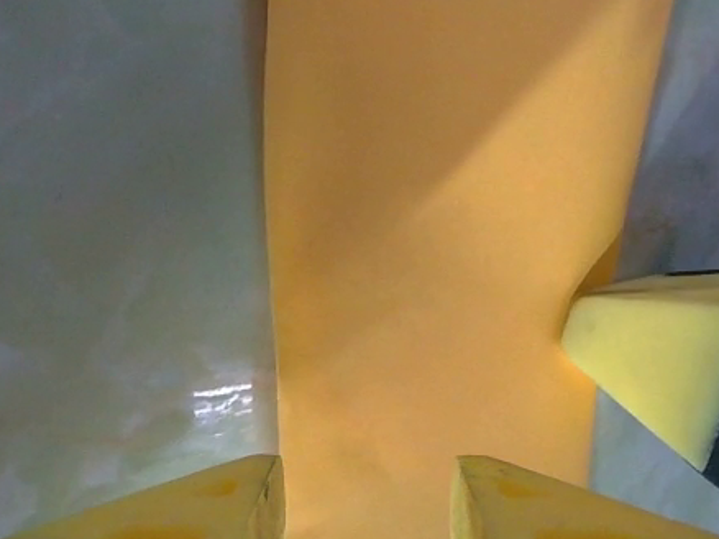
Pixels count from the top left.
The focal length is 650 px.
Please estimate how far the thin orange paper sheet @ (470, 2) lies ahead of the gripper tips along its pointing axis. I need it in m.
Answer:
0.054
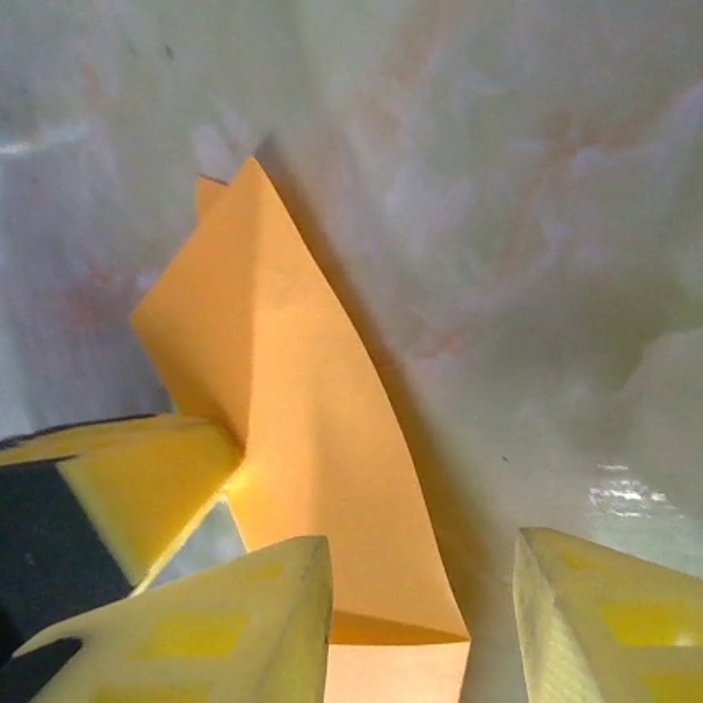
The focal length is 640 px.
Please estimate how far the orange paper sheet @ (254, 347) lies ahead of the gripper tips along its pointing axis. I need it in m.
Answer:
0.067
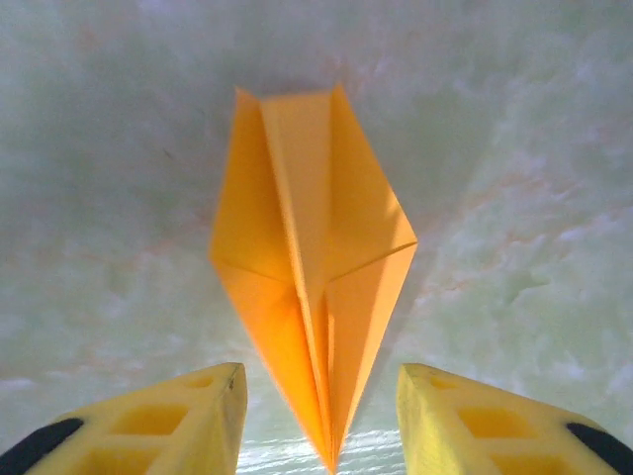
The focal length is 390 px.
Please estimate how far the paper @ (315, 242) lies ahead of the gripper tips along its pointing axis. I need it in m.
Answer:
0.093
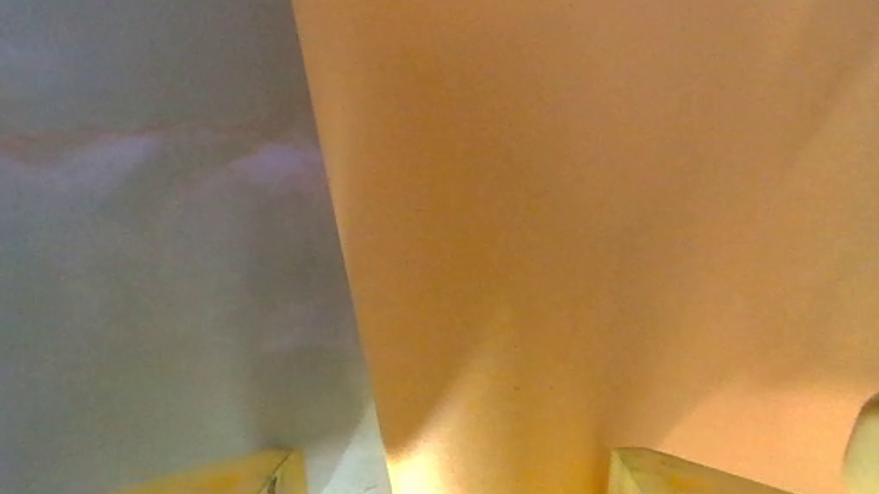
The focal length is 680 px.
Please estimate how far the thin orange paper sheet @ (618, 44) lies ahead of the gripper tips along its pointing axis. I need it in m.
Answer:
0.018
